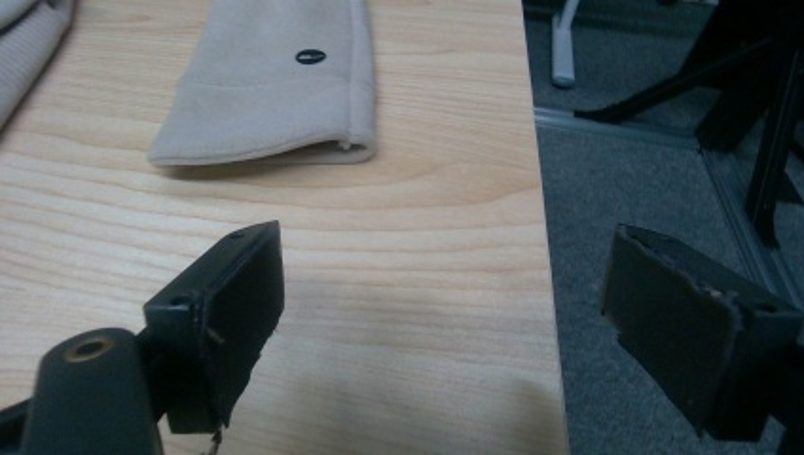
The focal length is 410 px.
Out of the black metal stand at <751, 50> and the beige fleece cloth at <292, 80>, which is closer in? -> The nearer to the camera, of the black metal stand at <751, 50> and the beige fleece cloth at <292, 80>, is the beige fleece cloth.
